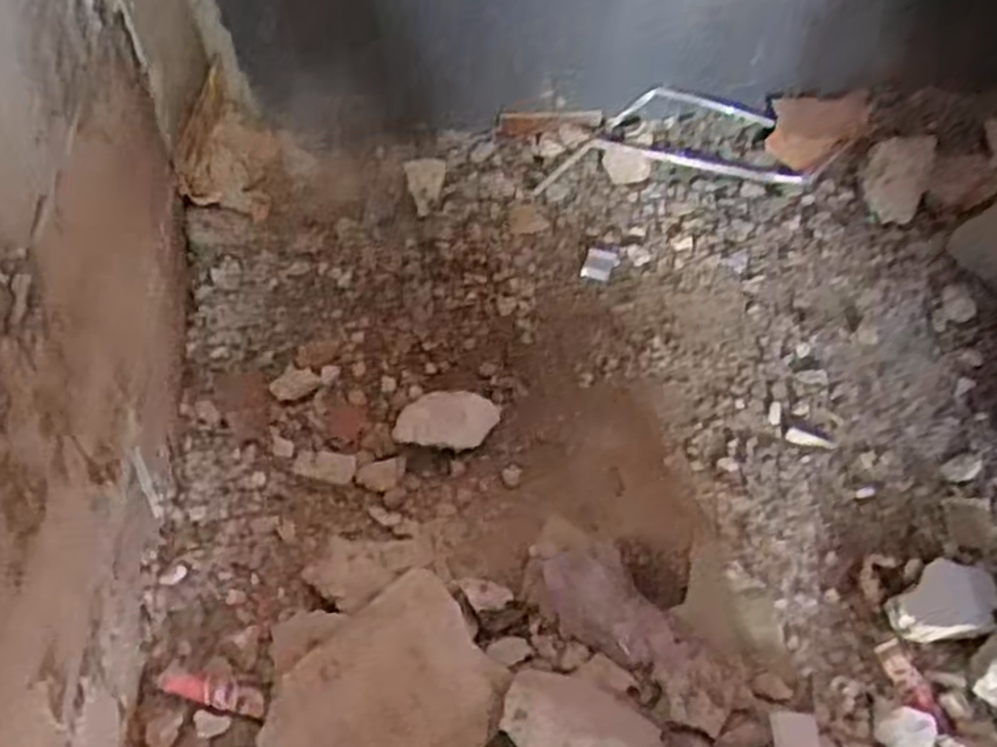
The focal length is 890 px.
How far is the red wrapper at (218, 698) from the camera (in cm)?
77.2
